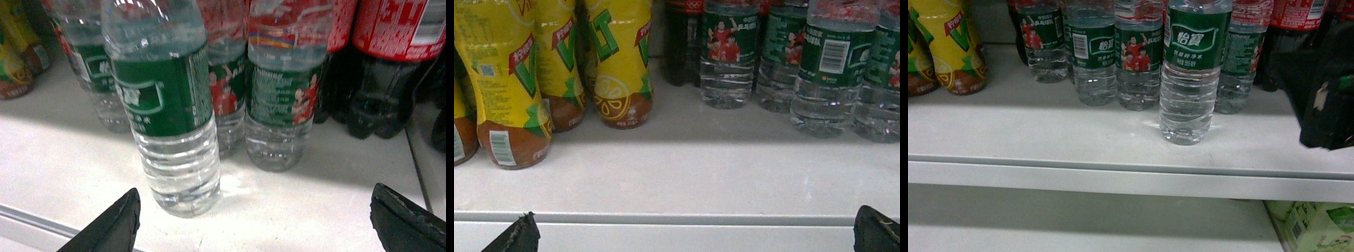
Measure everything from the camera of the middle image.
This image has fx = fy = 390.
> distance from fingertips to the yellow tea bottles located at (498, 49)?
~26.2 cm.
